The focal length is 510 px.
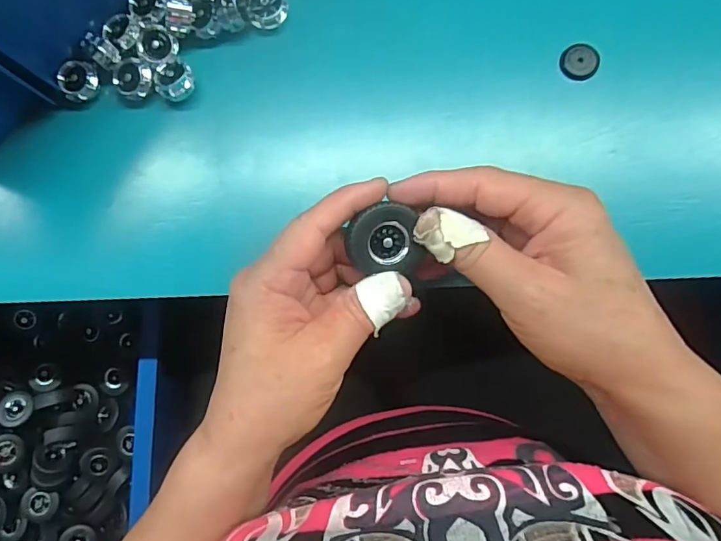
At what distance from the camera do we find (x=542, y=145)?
316mm

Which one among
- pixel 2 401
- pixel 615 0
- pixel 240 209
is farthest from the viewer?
pixel 2 401

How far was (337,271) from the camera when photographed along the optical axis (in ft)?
0.901

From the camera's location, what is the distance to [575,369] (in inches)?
9.05

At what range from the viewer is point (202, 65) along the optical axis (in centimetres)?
31.3

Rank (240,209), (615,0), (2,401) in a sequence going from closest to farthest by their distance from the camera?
(240,209), (615,0), (2,401)

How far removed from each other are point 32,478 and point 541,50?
0.572 metres

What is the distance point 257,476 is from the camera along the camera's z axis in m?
0.244

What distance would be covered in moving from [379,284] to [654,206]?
6.90 inches

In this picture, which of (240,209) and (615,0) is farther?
(615,0)

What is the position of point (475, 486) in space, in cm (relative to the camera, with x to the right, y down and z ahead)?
(5.0, 9.8, 24.3)

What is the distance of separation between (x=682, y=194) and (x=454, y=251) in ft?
0.525

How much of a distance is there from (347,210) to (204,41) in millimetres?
164

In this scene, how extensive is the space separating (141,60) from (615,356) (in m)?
0.301

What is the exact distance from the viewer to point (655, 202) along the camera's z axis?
1.027 ft

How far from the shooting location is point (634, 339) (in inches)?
8.63

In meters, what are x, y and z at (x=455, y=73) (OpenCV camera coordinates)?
(0.056, -0.121, 0.324)

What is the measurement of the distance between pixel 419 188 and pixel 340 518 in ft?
0.513

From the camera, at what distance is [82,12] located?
0.306 meters

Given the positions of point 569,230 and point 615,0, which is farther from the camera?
point 615,0

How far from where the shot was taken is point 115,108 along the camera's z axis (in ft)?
1.020

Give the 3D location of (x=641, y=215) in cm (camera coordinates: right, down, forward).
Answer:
(15.5, -3.1, 31.2)
